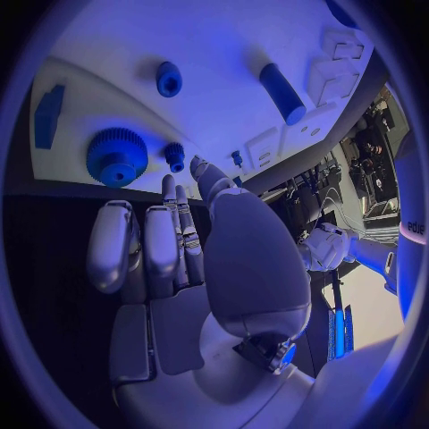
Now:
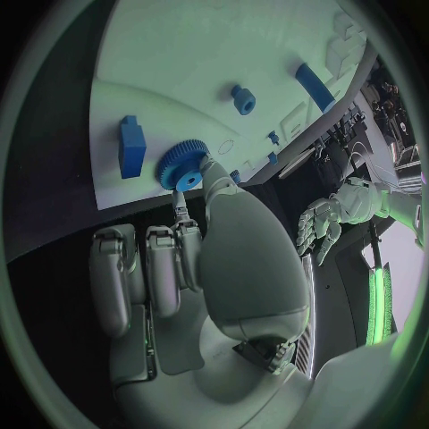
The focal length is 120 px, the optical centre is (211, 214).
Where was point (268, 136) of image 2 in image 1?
[231, 155]
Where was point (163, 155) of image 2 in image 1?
[92, 137]
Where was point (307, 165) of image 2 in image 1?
[277, 203]
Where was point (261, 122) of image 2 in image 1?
[219, 133]
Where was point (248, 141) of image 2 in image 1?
[204, 153]
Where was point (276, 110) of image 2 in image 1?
[239, 123]
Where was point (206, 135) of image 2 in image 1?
[144, 127]
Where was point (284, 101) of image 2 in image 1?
[250, 115]
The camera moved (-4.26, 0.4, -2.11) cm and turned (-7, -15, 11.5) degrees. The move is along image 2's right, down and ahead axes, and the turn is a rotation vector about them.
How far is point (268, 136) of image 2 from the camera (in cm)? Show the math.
In image 1: (231, 155)
Lens distortion: too large to triangulate
Depth ≈ 18.1 cm
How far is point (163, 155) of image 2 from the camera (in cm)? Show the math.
In image 1: (92, 137)
Lens distortion: too large to triangulate
Depth ≈ 10.3 cm
